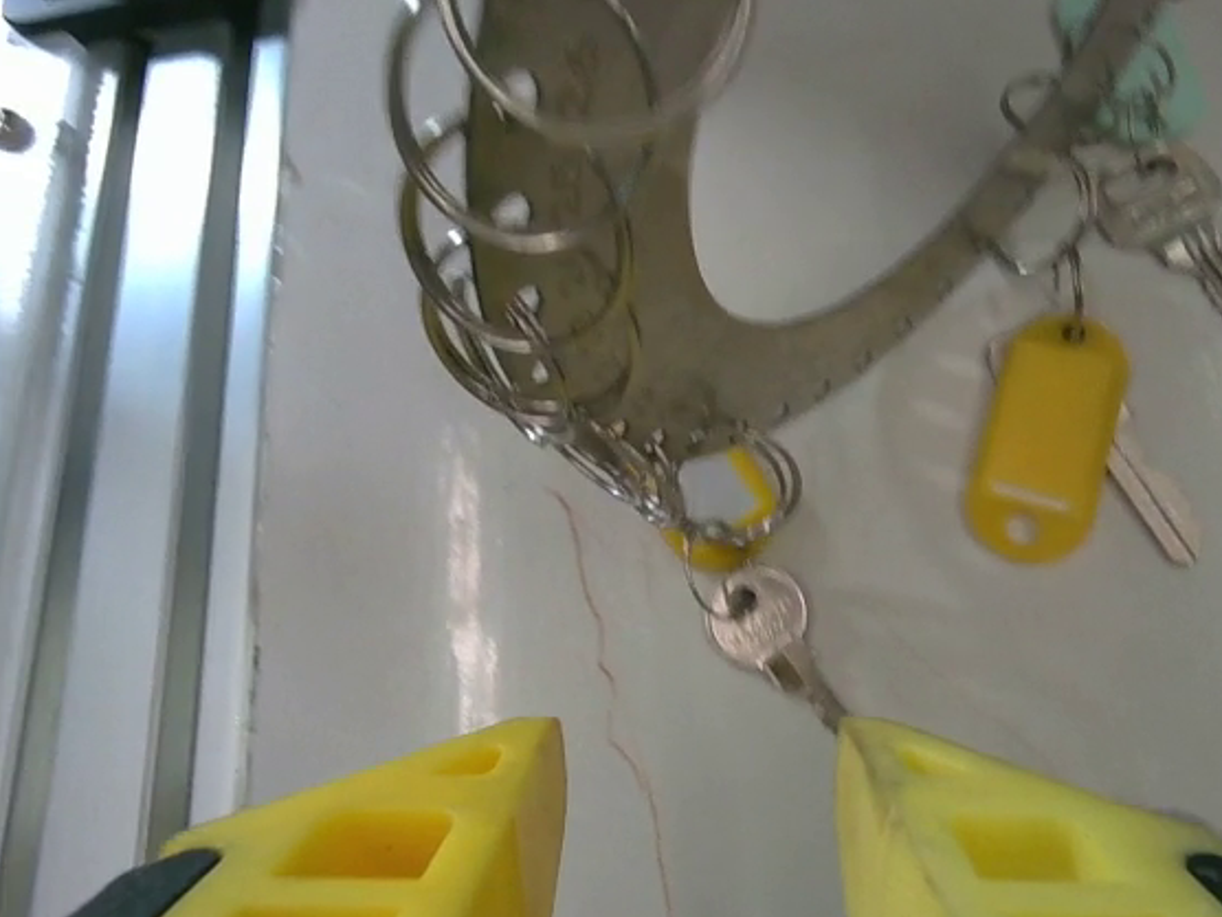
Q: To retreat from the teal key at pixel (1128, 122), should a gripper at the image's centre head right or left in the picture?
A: left
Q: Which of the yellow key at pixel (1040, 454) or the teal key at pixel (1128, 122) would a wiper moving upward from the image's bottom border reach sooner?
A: the yellow key
